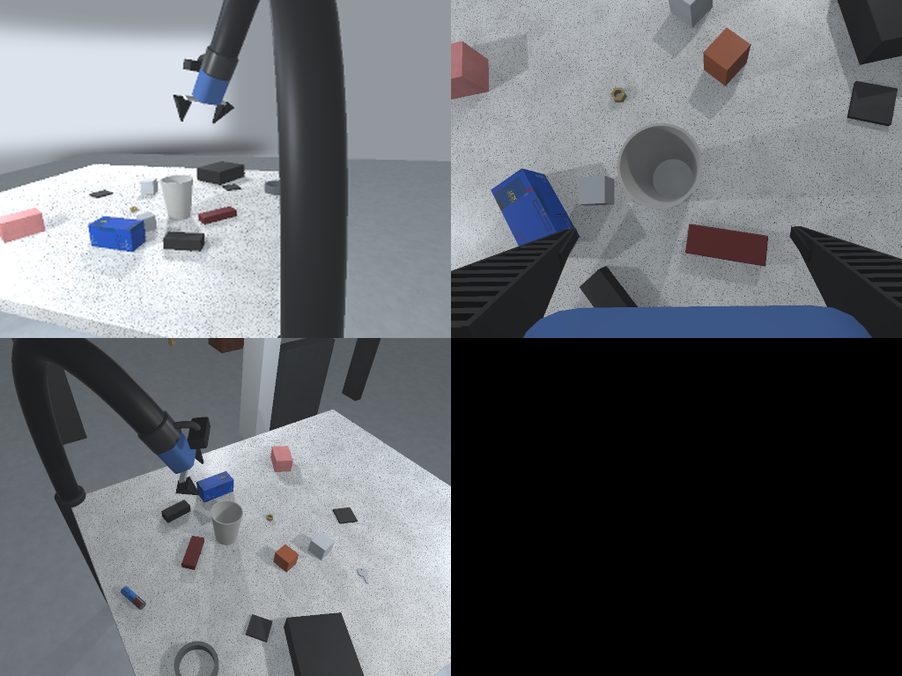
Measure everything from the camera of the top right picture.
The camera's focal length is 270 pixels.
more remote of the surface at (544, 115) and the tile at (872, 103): The surface at (544, 115).
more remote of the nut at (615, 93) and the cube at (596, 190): The nut.
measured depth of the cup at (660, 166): 379mm.
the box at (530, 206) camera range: 341mm.
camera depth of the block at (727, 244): 336mm.
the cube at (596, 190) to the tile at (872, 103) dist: 379mm.
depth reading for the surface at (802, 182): 356mm.
